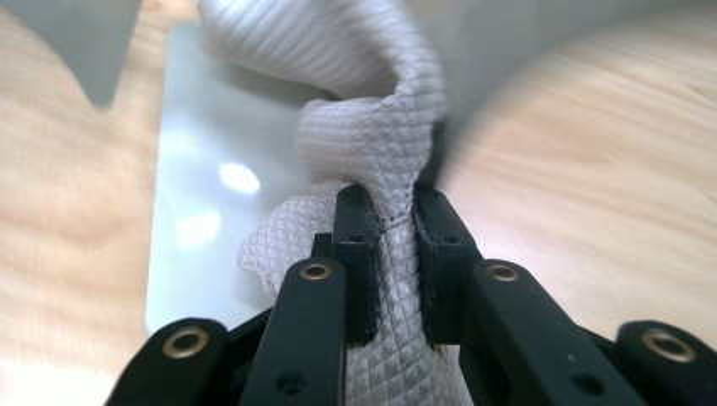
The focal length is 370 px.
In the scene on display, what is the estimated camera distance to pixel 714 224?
0.151 metres

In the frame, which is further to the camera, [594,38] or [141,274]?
[594,38]

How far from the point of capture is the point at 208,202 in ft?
0.433

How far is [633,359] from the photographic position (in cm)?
5.5

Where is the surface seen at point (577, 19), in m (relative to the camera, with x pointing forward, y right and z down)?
(0.195, 0.118, -0.098)

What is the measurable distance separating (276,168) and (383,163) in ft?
0.193

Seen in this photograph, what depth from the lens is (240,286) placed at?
110mm

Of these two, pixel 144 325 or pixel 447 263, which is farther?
pixel 144 325

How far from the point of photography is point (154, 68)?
0.154 metres

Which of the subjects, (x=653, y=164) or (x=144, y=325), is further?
(x=653, y=164)

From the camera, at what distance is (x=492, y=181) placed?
0.486ft

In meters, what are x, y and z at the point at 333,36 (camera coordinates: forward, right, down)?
(0.113, -0.007, -0.051)

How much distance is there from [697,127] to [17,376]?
280 millimetres

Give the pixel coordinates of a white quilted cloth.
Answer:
(371, 142)

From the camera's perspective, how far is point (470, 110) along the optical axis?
162 mm

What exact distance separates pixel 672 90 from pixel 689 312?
112 millimetres

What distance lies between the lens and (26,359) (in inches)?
4.20

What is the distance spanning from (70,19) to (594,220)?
23.7 centimetres
